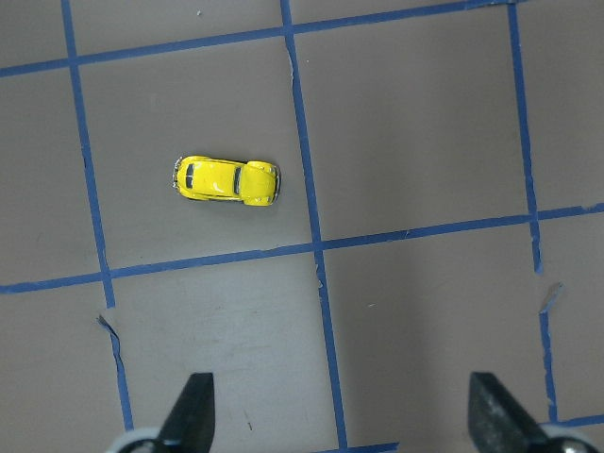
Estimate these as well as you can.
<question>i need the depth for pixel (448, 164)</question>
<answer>483mm</answer>
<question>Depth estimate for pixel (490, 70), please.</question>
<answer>476mm</answer>
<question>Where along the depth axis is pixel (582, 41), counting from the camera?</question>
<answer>473mm</answer>
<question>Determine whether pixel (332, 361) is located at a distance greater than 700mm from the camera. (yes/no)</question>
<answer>no</answer>
